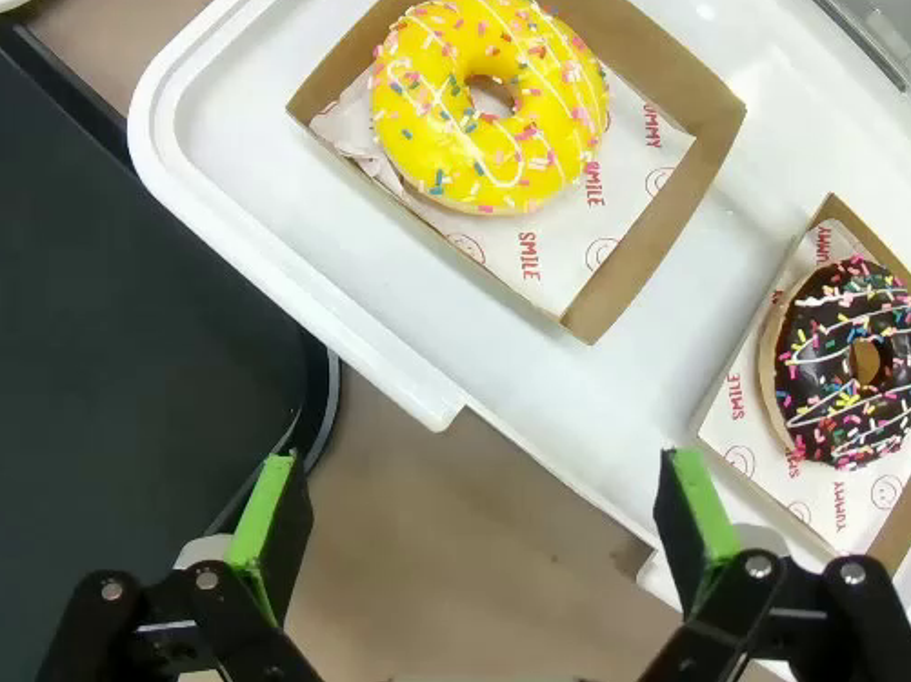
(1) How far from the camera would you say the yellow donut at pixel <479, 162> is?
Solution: about 23.3 centimetres
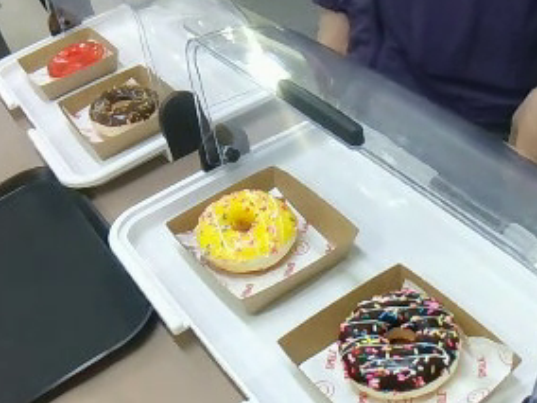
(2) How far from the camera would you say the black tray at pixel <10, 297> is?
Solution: about 64.3 centimetres
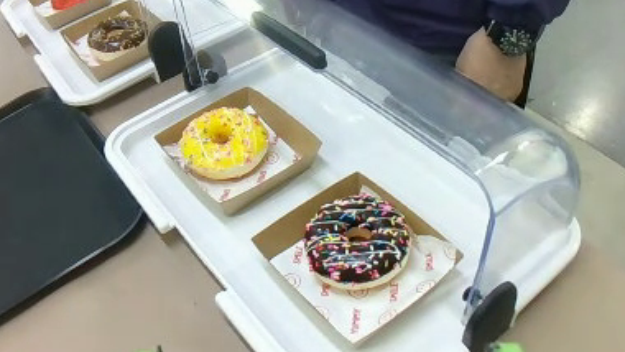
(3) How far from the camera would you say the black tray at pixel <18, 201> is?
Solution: about 64.3 centimetres
